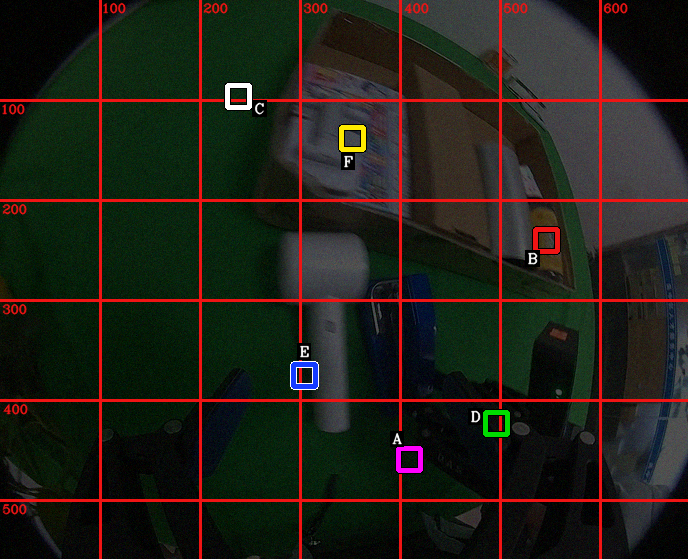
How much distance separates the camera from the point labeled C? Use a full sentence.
The estimated depth of the point labeled C from the camera is 213 mm.
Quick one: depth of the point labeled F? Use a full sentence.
The picture puts the point labeled F at a depth of 202 mm.
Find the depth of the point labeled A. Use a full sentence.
The distance from the camera to the point labeled A is 237 mm.
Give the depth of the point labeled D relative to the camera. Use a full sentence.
The point labeled D sits 69 mm from the camera.
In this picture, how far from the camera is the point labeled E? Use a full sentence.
The depth of the point labeled E is 209 mm.
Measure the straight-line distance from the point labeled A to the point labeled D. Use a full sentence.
The distance of the point labeled A from the point labeled D is about 213 mm.
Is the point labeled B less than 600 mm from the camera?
yes
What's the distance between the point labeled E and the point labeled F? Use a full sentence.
The real-world distance between the point labeled E and the point labeled F is approximately 207 mm.
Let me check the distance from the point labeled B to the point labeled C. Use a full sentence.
Taking depth into account, the point labeled B and the point labeled C are 391 mm apart.
